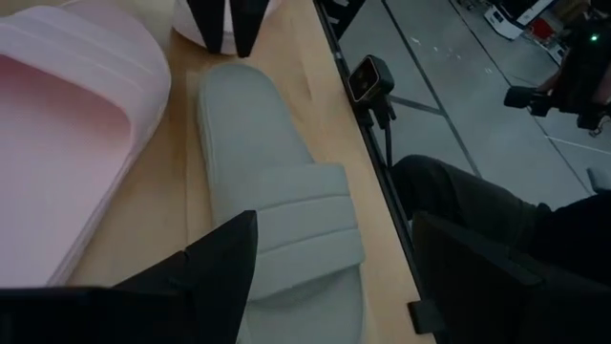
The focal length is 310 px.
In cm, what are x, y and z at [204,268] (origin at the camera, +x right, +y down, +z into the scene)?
(-2.2, 2.0, 6.7)

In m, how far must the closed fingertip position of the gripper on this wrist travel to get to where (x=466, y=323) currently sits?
0.048

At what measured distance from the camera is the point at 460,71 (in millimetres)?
3054

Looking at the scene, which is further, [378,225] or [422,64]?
[422,64]

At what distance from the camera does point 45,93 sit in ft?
0.755

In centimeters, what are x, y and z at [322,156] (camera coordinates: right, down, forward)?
(1.6, -2.0, 33.8)

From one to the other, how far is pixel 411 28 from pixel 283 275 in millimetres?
3454

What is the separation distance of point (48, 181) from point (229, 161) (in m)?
0.119

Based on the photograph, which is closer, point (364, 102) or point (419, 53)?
point (364, 102)

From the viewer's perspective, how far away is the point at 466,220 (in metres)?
0.536

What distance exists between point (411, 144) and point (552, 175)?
1.675 m

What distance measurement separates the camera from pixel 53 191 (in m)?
0.202

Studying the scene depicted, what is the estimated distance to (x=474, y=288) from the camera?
72 mm

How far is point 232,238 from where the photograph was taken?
8.3cm

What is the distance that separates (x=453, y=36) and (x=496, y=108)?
1136 millimetres

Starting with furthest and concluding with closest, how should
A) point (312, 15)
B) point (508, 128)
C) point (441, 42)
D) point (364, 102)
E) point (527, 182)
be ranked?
1. point (441, 42)
2. point (508, 128)
3. point (527, 182)
4. point (312, 15)
5. point (364, 102)

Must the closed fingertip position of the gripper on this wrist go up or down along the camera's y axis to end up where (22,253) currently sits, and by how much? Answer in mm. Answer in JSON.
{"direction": "down", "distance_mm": 27}

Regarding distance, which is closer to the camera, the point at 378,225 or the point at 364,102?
the point at 378,225

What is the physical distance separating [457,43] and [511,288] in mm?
4076

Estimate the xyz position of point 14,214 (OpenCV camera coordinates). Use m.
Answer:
(-0.178, 0.024, 0.186)

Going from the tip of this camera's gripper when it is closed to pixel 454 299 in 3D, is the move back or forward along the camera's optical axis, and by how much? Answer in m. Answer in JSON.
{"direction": "back", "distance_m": 0.027}

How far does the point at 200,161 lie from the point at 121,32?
0.114m

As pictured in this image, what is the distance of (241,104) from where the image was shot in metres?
0.263

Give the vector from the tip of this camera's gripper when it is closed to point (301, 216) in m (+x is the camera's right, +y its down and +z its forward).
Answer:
(-0.014, 0.008, 0.093)

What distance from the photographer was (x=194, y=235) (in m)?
0.231

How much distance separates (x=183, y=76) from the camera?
303 millimetres

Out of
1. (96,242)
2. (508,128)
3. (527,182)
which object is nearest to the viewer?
(96,242)
